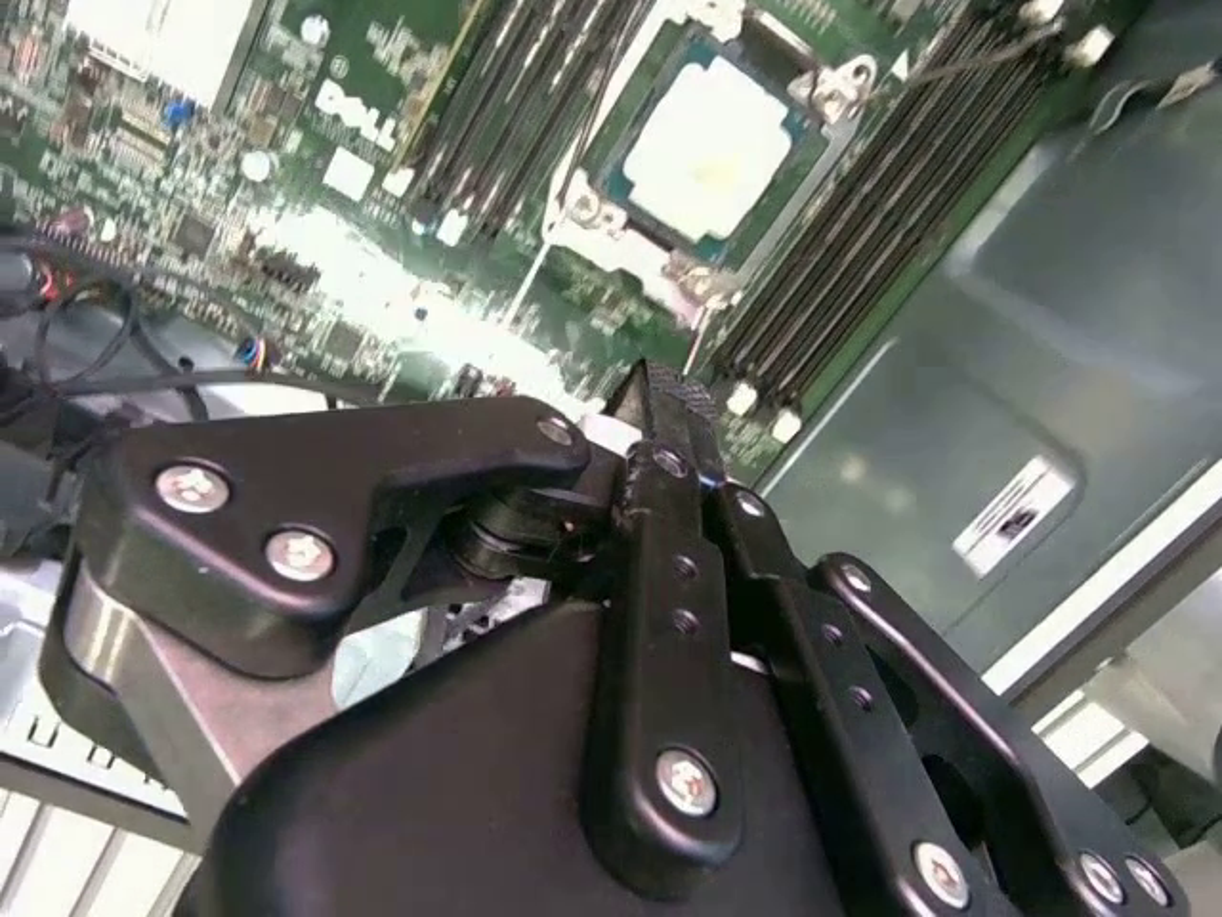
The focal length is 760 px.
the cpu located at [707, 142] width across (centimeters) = 4.4
